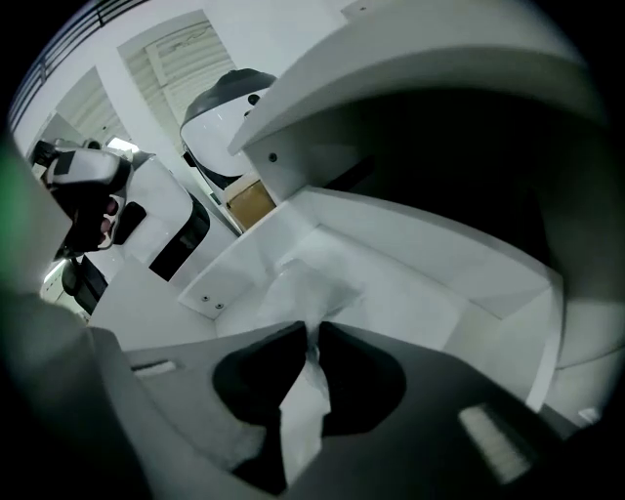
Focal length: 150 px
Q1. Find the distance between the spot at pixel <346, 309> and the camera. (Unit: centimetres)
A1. 17.7 cm

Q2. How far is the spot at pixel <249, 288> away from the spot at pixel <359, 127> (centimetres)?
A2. 43.8 cm

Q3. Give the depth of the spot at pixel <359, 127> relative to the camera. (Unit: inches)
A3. 11.3 in

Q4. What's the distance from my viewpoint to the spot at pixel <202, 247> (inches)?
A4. 21.8 in

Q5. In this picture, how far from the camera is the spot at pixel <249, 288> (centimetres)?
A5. 26.2 cm

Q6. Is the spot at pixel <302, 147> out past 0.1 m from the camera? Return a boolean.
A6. True

